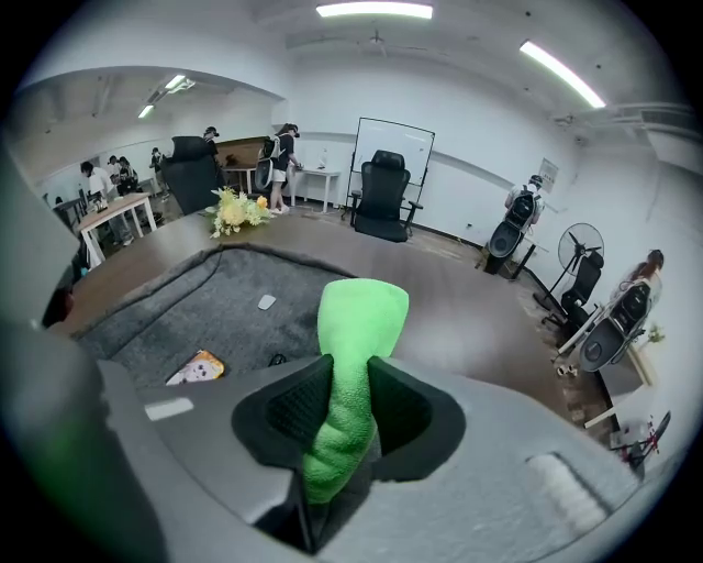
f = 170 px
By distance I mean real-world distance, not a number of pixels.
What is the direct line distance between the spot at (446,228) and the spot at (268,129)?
roughly 4.07 metres
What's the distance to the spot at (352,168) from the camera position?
roughly 2.53 metres
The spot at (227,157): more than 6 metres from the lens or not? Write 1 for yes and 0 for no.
0
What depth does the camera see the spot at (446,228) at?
roughly 2.86 metres
